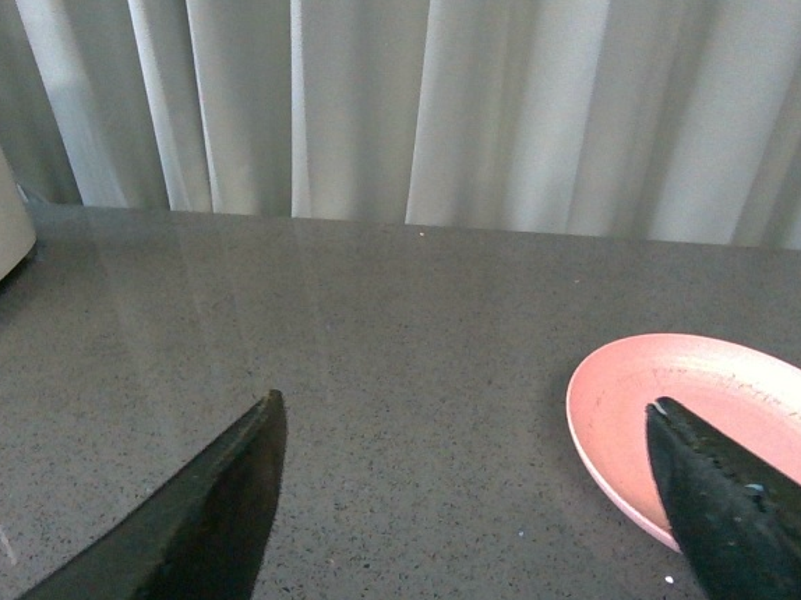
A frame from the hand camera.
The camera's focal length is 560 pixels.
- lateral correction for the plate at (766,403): right
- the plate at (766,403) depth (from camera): 0.442 metres
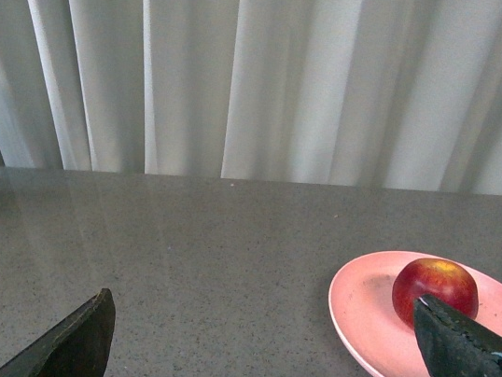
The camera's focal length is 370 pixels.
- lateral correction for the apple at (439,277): right
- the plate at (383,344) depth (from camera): 0.383 metres
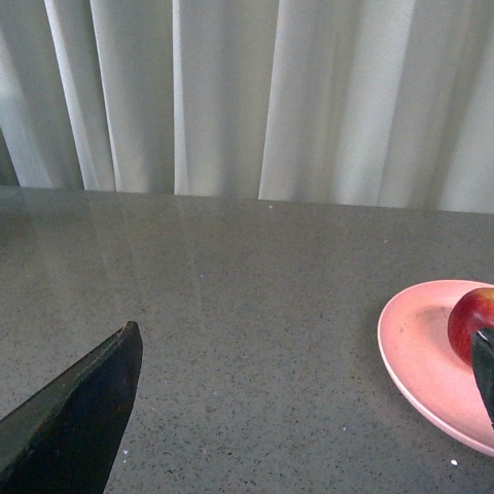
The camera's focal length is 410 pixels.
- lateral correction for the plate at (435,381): right
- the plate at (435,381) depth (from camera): 0.384 metres
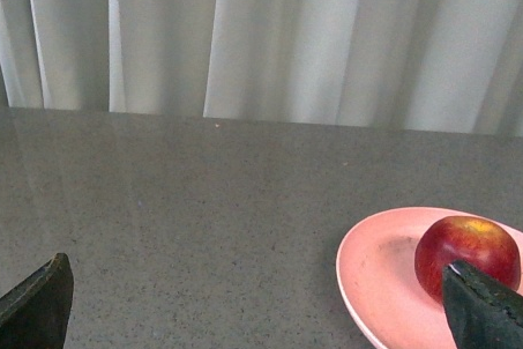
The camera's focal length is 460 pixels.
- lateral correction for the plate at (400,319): right
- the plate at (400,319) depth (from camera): 0.387 metres
